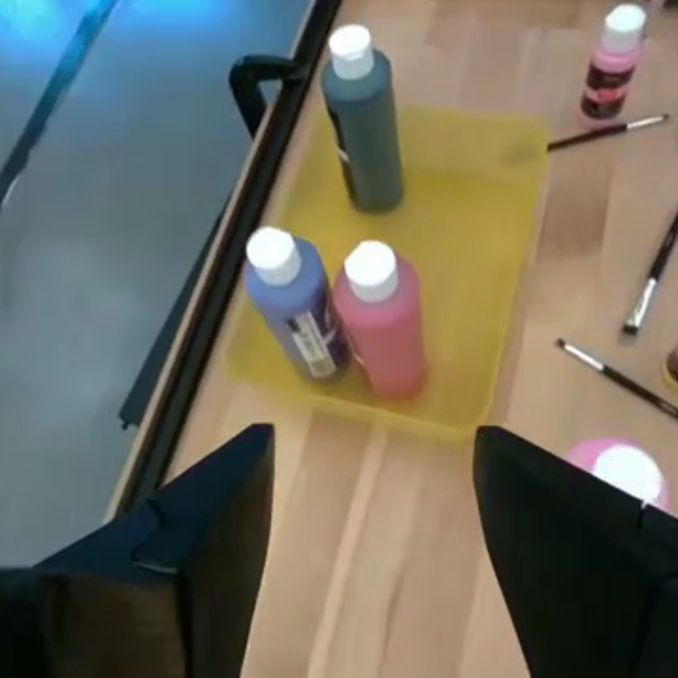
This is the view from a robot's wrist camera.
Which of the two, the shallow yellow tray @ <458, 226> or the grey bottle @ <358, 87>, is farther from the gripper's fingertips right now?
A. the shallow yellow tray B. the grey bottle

A.

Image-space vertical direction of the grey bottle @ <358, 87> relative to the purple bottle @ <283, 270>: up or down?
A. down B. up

B.

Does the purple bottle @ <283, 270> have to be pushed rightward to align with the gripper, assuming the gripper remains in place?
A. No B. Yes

B.

